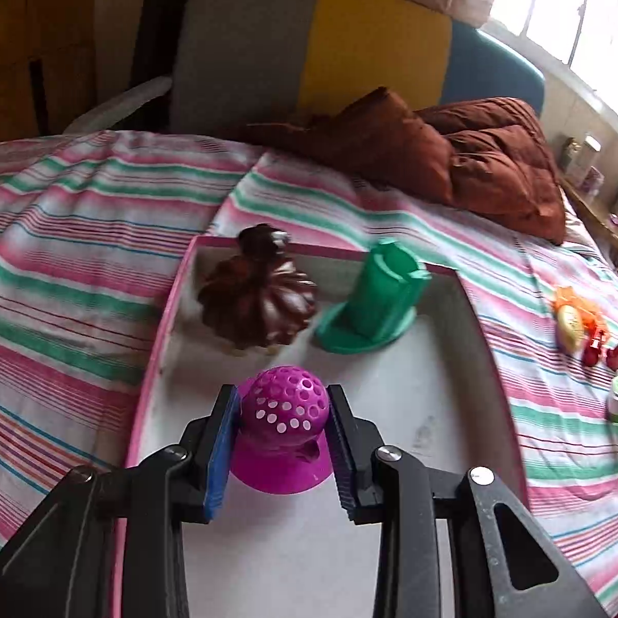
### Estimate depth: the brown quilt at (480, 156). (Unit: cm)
34.0

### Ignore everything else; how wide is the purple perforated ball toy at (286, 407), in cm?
2.9

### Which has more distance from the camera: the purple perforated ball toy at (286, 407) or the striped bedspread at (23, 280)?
striped bedspread

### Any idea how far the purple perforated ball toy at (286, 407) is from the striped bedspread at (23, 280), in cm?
23.5

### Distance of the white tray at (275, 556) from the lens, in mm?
110

